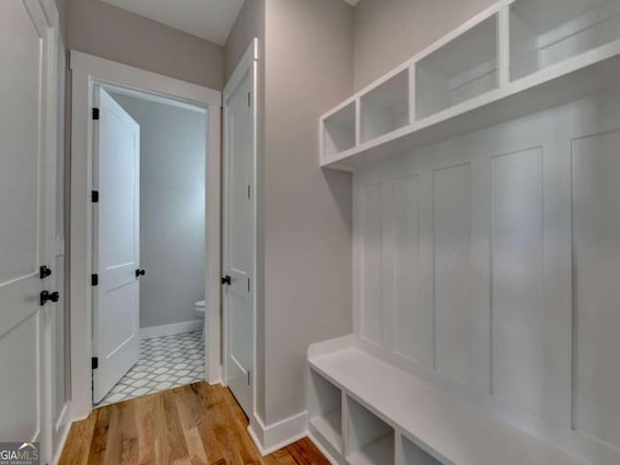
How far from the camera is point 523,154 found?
41.3 inches

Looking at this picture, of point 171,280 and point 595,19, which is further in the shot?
point 171,280

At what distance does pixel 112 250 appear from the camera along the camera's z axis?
7.27 ft

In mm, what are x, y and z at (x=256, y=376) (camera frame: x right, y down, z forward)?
(-315, 861, 1694)

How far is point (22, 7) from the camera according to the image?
118 centimetres

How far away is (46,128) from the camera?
1.45 meters

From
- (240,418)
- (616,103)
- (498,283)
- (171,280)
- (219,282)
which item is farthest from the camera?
(171,280)

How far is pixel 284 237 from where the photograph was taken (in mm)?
1644

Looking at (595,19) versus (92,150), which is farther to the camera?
(92,150)

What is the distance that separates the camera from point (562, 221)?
95 centimetres

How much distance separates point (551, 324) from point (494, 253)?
0.31 metres

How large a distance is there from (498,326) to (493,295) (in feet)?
0.41

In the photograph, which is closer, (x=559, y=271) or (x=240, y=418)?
(x=559, y=271)

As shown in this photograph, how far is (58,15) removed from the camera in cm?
163

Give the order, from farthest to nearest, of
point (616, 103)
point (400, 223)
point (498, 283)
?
1. point (400, 223)
2. point (498, 283)
3. point (616, 103)

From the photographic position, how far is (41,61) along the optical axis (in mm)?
1386

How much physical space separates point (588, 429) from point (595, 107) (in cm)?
105

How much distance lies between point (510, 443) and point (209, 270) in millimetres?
2080

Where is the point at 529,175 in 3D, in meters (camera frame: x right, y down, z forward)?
(0.84, -0.22, 1.03)

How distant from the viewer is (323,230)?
5.83ft

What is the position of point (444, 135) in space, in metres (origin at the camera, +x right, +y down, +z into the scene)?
(0.61, -0.44, 1.24)

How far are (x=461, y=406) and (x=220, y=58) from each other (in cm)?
290

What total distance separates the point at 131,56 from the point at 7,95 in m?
1.31
